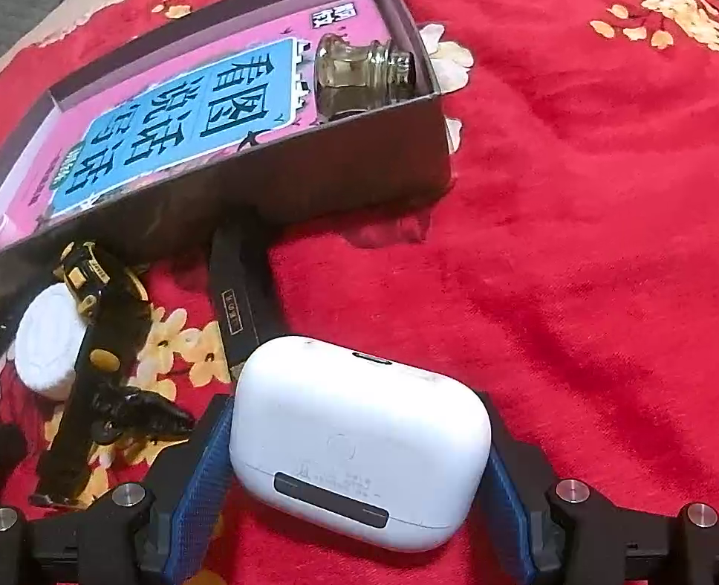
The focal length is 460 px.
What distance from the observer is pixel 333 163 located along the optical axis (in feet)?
0.505

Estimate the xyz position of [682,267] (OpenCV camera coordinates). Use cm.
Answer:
(10.4, -0.7, 12.2)

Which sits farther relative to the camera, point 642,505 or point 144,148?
point 144,148

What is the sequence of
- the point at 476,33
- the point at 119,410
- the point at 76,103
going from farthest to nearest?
1. the point at 76,103
2. the point at 476,33
3. the point at 119,410

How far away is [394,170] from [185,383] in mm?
106

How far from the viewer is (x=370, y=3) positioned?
273mm

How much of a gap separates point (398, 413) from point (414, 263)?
0.073m

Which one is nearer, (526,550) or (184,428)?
(526,550)

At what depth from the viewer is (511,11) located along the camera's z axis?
0.237 m

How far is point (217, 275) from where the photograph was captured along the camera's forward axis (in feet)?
0.484

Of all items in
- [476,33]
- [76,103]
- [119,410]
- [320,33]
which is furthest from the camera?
[76,103]

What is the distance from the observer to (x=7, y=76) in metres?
0.484

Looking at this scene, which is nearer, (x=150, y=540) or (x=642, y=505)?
(x=150, y=540)

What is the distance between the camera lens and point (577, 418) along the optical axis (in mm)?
108

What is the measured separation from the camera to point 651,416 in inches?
4.00

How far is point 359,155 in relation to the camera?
0.152 meters

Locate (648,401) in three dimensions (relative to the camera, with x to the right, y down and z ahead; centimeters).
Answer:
(7.8, 3.0, 10.4)

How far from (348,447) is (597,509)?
0.051 m

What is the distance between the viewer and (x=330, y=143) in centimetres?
14.8

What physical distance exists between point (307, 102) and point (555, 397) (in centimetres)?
17.6

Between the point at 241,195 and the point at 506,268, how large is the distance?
0.316ft

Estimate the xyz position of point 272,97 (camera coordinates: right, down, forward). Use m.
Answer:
(-0.047, -0.104, 0.227)

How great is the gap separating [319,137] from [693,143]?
6.35 inches
